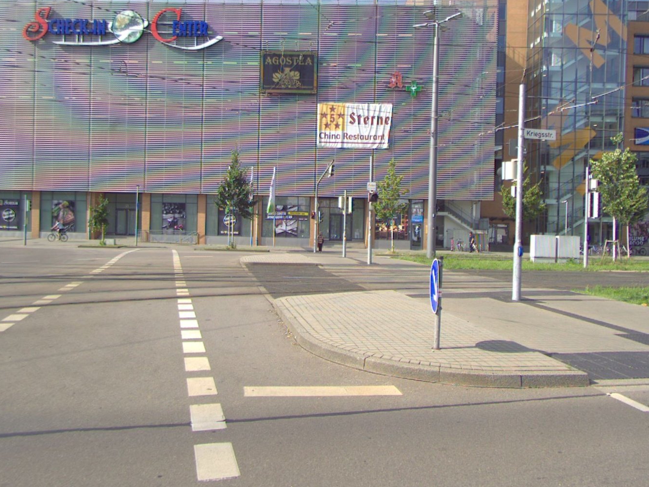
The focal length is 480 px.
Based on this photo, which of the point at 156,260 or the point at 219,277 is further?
the point at 156,260

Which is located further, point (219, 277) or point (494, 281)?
point (494, 281)

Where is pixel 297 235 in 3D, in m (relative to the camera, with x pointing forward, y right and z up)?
(45.25, -2.56, 0.73)

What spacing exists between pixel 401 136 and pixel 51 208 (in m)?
33.9

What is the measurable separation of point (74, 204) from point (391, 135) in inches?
1215

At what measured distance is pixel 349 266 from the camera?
17.7 meters

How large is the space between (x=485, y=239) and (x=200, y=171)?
2765cm

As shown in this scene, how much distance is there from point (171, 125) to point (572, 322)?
139 feet

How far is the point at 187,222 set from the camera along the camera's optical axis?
44.8 m

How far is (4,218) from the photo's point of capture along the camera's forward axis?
44178 millimetres

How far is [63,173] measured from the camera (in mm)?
43657

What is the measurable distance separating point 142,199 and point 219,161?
27.0 feet

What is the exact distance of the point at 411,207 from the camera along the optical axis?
45635 mm

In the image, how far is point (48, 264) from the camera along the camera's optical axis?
14614mm

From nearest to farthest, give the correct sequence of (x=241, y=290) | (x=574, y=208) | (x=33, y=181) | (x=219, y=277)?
(x=241, y=290) → (x=219, y=277) → (x=33, y=181) → (x=574, y=208)

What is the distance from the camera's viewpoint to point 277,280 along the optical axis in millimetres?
12266

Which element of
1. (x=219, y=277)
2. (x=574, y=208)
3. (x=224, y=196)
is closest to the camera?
(x=219, y=277)

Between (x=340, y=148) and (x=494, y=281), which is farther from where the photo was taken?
(x=340, y=148)

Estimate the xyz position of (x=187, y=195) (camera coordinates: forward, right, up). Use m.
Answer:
(45.04, -13.15, 4.40)

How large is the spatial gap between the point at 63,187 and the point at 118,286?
4067cm

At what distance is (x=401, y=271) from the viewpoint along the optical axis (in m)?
16.0

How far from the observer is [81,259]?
1726 cm

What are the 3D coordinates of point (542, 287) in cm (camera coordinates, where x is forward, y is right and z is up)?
(1199, 527, -101)
